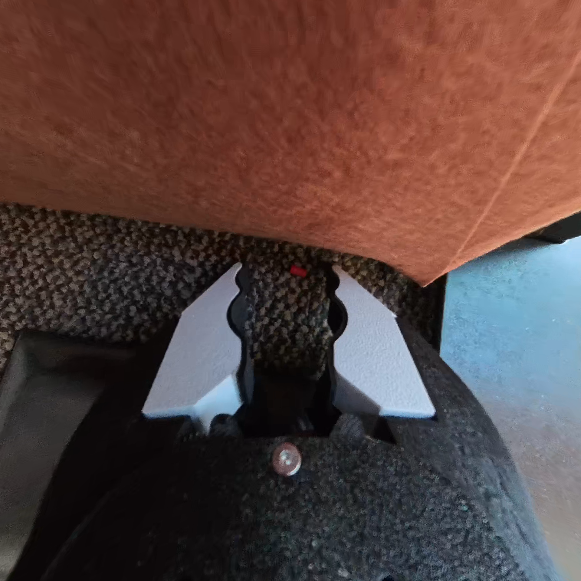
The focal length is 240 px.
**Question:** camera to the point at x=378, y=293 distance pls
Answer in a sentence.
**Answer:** The point at x=378, y=293 appears at a camera distance of 0.145 m.

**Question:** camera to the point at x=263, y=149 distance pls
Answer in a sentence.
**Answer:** The point at x=263, y=149 appears at a camera distance of 0.061 m.

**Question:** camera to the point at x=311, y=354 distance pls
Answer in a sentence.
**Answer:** The point at x=311, y=354 appears at a camera distance of 0.144 m.

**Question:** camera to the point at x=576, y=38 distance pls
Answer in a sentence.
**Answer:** The point at x=576, y=38 appears at a camera distance of 0.032 m.

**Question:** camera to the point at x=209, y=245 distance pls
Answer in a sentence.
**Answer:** The point at x=209, y=245 appears at a camera distance of 0.153 m.

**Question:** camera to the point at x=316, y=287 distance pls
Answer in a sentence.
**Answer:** The point at x=316, y=287 appears at a camera distance of 0.150 m.

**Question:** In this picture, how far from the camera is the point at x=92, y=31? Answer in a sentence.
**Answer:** Looking through the camera, the point at x=92, y=31 is about 0.041 m away.

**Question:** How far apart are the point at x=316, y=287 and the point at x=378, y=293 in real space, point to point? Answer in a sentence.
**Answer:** The distance separating the point at x=316, y=287 and the point at x=378, y=293 is roughly 0.036 m.

